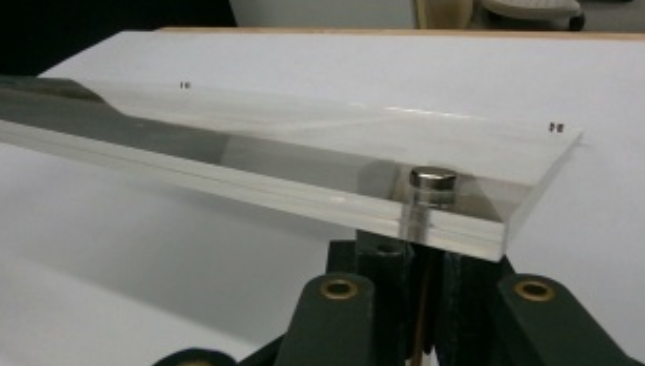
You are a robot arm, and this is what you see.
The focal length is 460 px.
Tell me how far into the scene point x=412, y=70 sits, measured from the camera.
I'd estimate 0.379 meters.
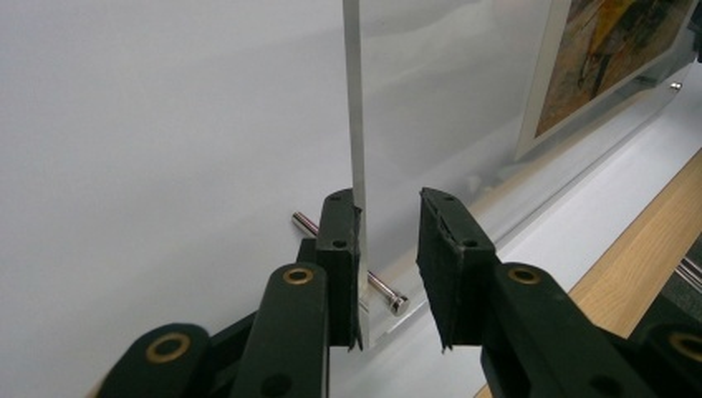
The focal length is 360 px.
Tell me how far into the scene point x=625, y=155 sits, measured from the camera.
I'd estimate 0.248 meters.
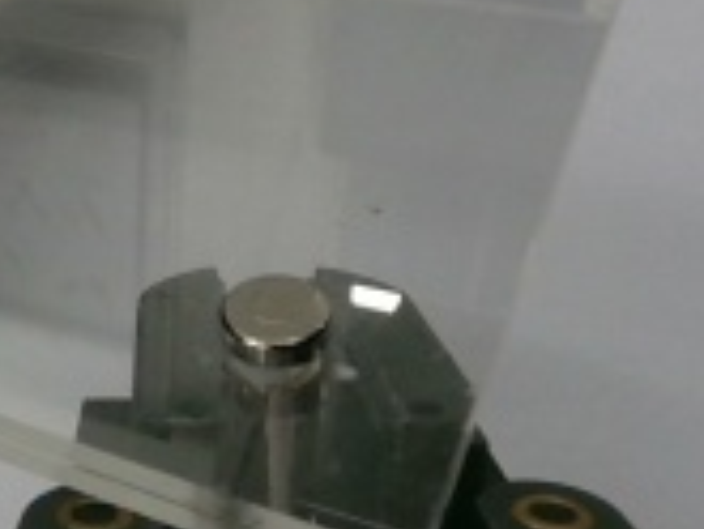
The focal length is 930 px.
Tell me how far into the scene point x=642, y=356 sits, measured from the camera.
I'd estimate 0.141 meters.
